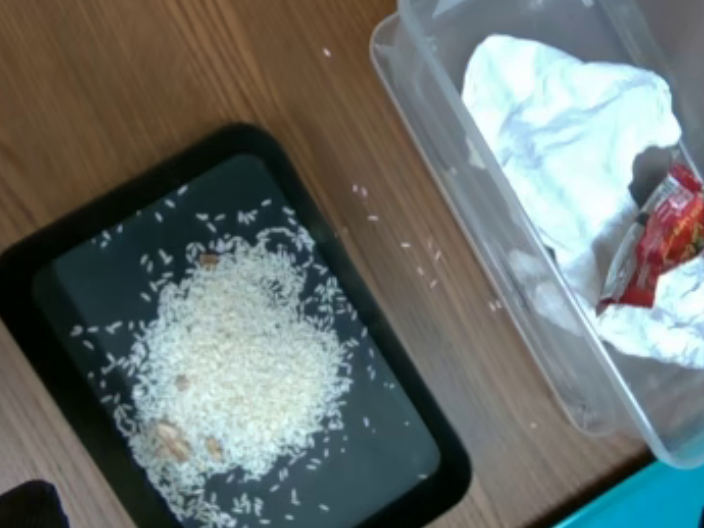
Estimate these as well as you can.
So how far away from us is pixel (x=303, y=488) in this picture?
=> It's about 428mm away.
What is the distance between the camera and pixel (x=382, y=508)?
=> Maybe 433mm.
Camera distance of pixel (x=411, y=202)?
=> Somewhere near 449mm.
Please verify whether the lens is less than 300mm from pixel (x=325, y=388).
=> nope
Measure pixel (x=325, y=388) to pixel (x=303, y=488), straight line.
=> About 66mm apart.
